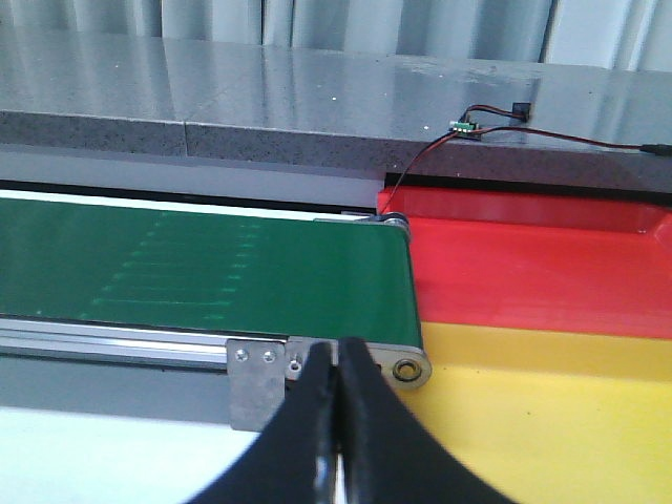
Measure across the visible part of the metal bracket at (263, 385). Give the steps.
Real size ≈ 3.1 cm
Opposite edges: (230, 385), (284, 385)
Size in the image = 284 - 230 = 54 px
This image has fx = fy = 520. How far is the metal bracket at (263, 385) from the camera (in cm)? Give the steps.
Distance = focal length · real size / size in the image = 520 · 3.1 / 54 = 29.9 cm
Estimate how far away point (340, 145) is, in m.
0.553
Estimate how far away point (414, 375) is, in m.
0.288
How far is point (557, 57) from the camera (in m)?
1.096
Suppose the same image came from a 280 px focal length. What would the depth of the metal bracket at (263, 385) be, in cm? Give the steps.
Distance = focal length · real size / size in the image = 280 · 3.1 / 54 = 16.1 cm
